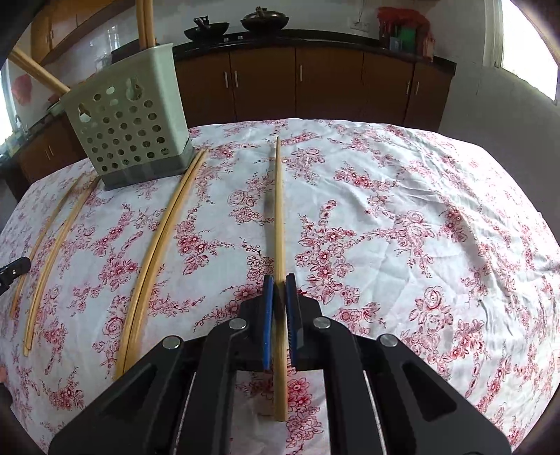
Compared with the spot at pixel <294, 155>, is the spot at pixel <152, 109> farther from the camera? Write 1 for yes and 0 for no.
0

Compared with the spot at pixel <132, 267>, is the spot at pixel <336, 128> farther from the camera? Write 1 for yes and 0 for no.
1

Compared with the spot at pixel <253, 87>, is the spot at pixel <365, 215> farther from the camera? Write 1 for yes and 0 for no.
0

What's the depth of the spot at pixel <163, 177> in this frame? [centimeters] No need to be exact. Spell it out.
Twenty-two centimetres

